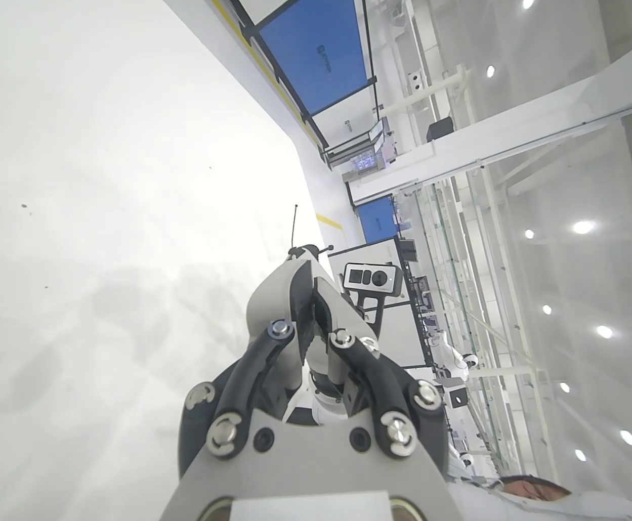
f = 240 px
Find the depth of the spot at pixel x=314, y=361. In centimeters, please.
About 20.5 centimeters.

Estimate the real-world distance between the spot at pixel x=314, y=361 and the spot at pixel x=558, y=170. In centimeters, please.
approx 412.0 centimeters

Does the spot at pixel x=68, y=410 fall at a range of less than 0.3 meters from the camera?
Yes

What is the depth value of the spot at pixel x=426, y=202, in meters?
Around 4.346 meters.

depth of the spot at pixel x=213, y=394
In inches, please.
Close to 2.7 inches.

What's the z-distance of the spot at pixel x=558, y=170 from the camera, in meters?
It's about 2.828 meters away.

